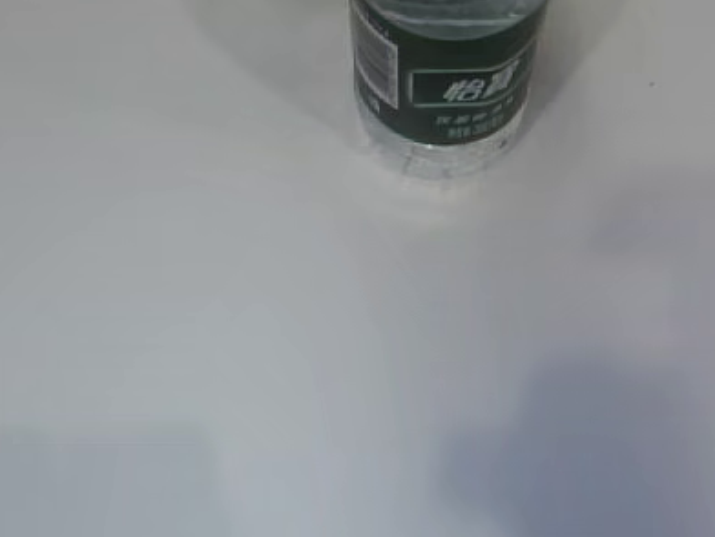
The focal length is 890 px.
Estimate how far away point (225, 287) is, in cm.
31.3
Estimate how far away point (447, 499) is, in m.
0.294
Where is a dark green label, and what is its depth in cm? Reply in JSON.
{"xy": [447, 94], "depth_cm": 27.2}
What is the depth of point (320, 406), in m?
0.302
